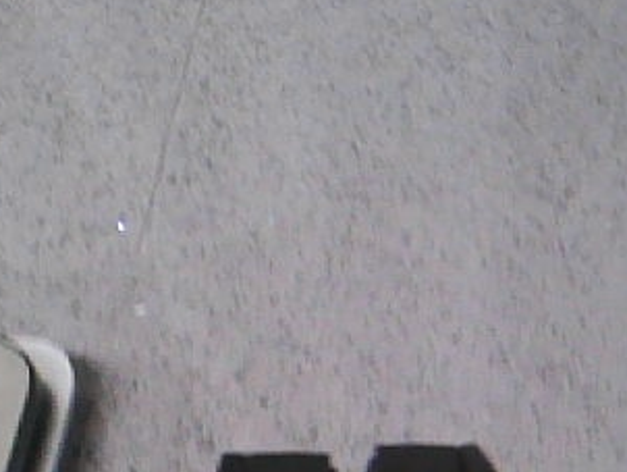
Looking at the point at (447, 1) and the point at (121, 325), the camera sits closer to the point at (121, 325).
In this image, the depth of the point at (443, 159) is roughly seventeen inches.
From where the picture was taken, the point at (491, 287) is about fifteen inches away.
The point at (605, 240) sits fifteen inches from the camera.
In this image, the depth of the point at (376, 437) is roughly fourteen inches.
The Euclidean distance from the point at (121, 325) to the point at (491, 287) measures six inches.
Relative to the camera, the point at (61, 285) sits at a depth of sixteen inches.
